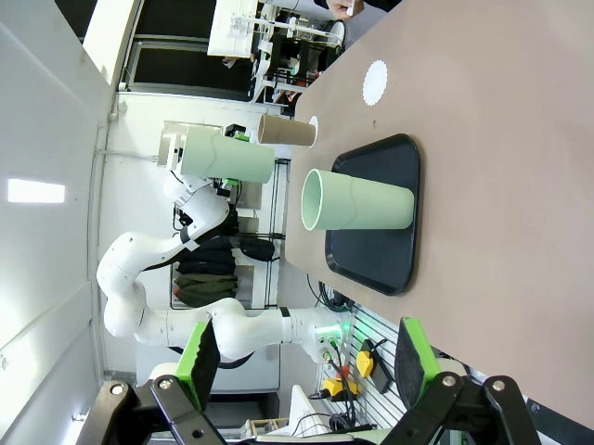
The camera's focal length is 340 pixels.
Can you estimate how far the point at (395, 238) is from the point at (551, 122), in inches?
Answer:
12.7 inches
In the actual world, the point at (45, 422) is how far from the point at (375, 233), in inches?
Answer:
126.0 inches
In terms of distance to the camera, which is greater: the point at (375, 233) or the point at (45, 422)?
Answer:
the point at (45, 422)
